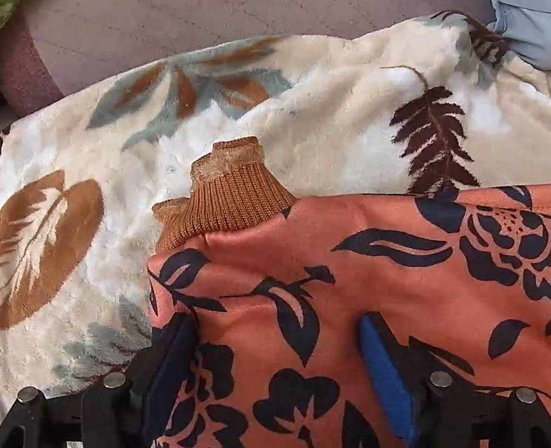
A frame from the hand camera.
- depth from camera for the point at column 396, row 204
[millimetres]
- 108 mm
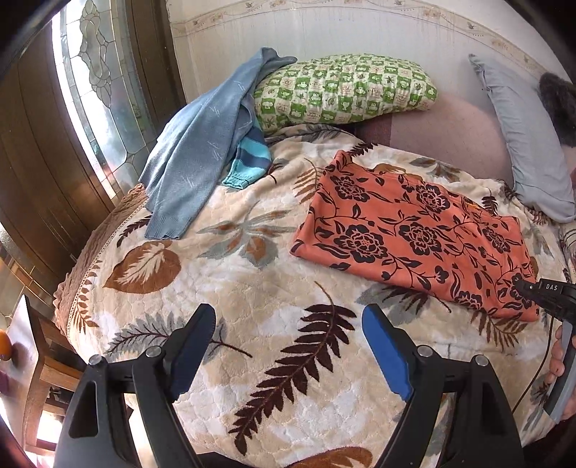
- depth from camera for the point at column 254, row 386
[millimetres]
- 203 mm
